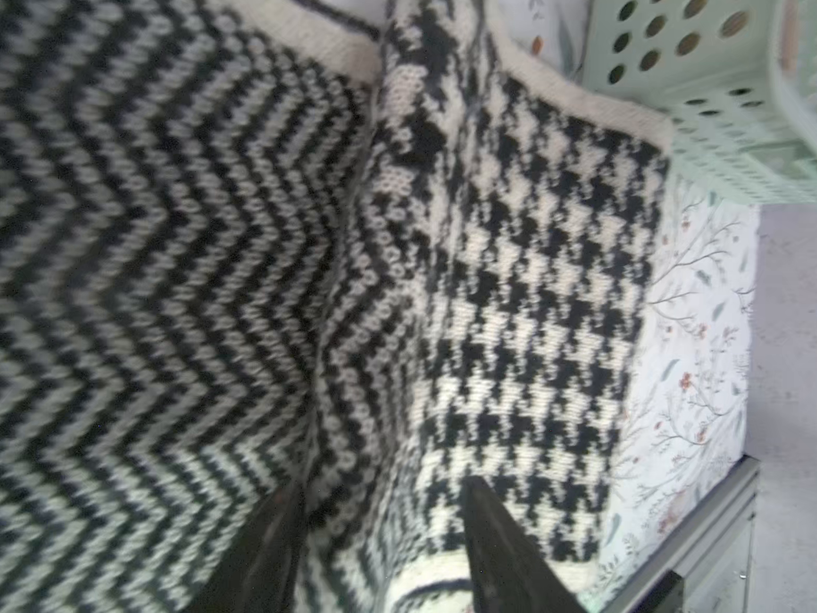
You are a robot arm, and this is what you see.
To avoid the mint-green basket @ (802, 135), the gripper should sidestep left.
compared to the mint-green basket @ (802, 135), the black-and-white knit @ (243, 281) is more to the left in this shot.
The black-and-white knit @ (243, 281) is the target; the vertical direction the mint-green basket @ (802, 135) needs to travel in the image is down.
